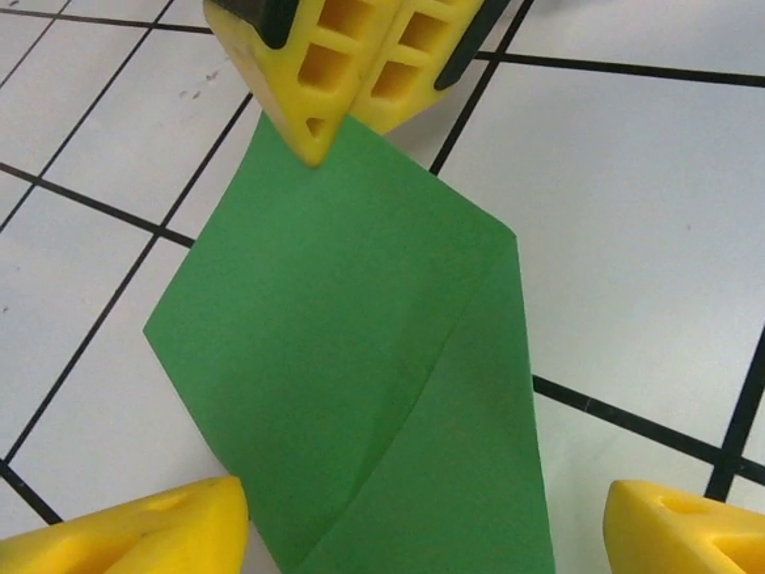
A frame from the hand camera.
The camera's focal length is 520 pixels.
**What is the projected distance from the fingertips to the green paper at <335, 333> along the approach direction?**
Looks like 5.0 centimetres.

**To get the tool pointing straight at the green paper at <335, 333>, which way do I go and by how much?**
Just 2.3 centimetres to the left and 0.9 centimetres up.

